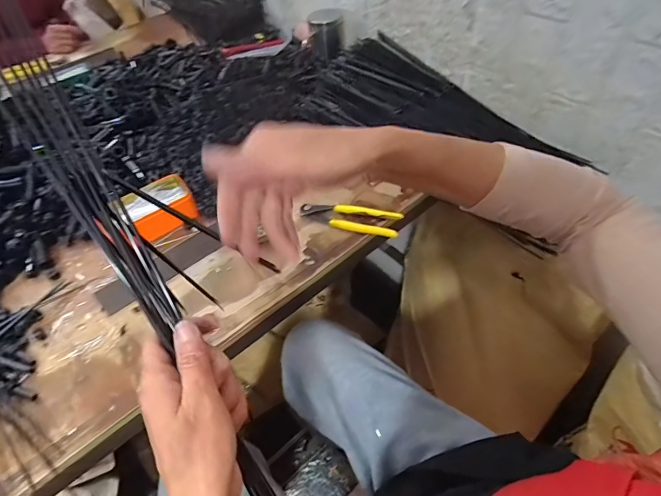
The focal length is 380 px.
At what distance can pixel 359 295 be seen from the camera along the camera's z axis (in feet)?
4.340

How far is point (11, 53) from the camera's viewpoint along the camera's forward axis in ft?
3.730

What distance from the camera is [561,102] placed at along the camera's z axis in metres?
0.576

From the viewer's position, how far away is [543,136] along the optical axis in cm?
64.5

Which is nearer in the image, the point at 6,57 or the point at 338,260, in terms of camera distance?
the point at 338,260

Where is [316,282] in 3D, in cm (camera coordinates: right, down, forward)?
(-2.0, 5.1, 55.6)

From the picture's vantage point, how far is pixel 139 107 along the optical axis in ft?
2.505

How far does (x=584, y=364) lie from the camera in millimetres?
743

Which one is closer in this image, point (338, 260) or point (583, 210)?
point (583, 210)

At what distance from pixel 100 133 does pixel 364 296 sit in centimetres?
90.9

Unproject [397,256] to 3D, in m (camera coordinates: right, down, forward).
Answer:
(0.217, 0.027, 1.234)

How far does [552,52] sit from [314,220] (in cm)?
46.5

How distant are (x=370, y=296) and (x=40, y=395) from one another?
98.3 centimetres

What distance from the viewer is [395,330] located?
0.975 metres

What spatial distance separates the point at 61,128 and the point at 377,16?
63.5 cm

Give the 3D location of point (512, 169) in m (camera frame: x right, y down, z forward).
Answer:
(0.161, -0.069, 0.335)

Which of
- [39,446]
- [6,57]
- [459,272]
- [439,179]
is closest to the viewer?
[439,179]

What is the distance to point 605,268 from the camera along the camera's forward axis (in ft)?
1.092

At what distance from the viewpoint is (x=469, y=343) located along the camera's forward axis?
86.3cm

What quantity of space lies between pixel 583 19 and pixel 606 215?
0.364 meters

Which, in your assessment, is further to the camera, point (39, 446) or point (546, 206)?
point (39, 446)

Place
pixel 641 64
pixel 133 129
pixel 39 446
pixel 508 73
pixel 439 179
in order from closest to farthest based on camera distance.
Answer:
pixel 439 179, pixel 39 446, pixel 641 64, pixel 508 73, pixel 133 129

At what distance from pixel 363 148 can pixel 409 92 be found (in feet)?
1.515
